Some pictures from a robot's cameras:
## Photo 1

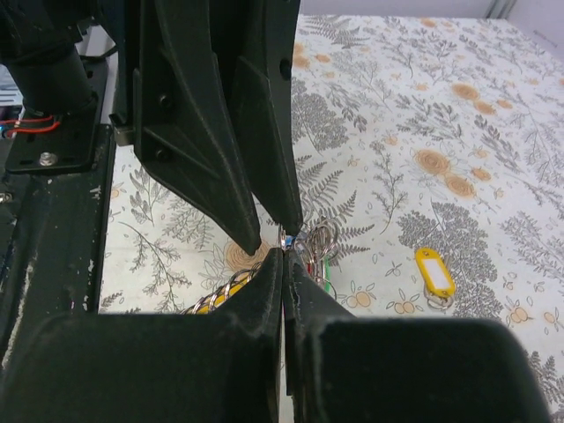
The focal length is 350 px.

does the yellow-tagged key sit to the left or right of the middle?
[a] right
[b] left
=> [a]
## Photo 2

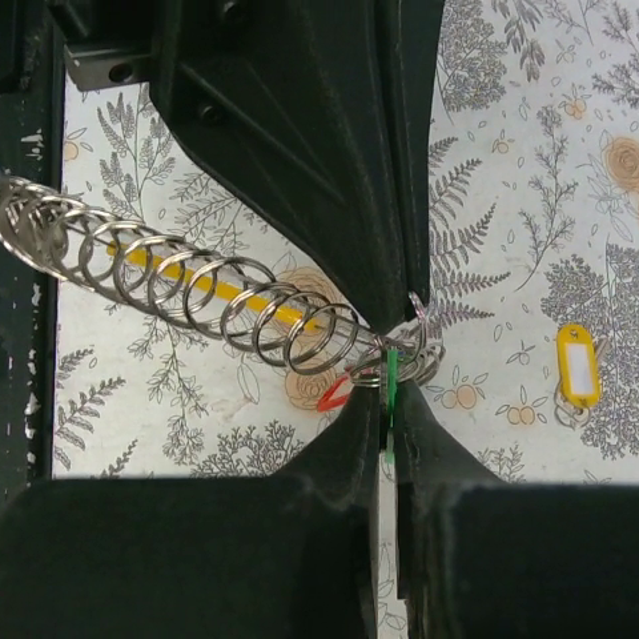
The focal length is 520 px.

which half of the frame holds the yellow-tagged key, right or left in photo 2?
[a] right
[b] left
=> [a]
